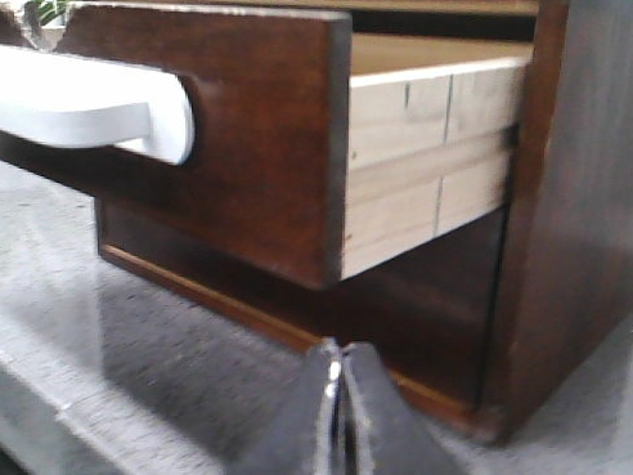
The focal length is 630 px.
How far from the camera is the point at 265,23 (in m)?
0.178

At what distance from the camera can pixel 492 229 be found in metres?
0.276

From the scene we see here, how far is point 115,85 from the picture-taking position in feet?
0.743

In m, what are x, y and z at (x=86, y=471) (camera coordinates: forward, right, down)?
(0.308, -0.108, 0.110)

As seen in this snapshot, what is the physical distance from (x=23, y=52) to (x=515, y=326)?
24.4 cm

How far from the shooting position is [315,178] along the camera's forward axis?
18.0 centimetres

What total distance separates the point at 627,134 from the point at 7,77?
1.010 ft

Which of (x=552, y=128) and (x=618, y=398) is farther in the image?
(x=618, y=398)

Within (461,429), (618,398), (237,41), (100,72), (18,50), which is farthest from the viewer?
(618,398)

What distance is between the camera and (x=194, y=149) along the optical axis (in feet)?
0.699

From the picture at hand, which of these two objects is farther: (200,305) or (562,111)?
(200,305)

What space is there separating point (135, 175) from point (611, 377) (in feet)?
0.955

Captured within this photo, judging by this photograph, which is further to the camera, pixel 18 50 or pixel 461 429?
pixel 461 429

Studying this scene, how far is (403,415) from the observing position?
0.088 metres

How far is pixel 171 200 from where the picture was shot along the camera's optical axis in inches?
8.98

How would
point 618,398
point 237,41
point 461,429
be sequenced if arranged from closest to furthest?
point 237,41
point 461,429
point 618,398

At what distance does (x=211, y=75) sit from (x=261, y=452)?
0.476 ft

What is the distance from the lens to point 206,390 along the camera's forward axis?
34.3 cm

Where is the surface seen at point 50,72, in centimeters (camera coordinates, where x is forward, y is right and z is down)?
(25.8, -10.6, -6.6)

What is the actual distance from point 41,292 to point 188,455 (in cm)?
21.7

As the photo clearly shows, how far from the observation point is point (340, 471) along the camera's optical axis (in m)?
0.101

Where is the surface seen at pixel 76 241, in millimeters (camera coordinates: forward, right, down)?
(555, -205, 3)

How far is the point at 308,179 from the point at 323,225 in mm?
14
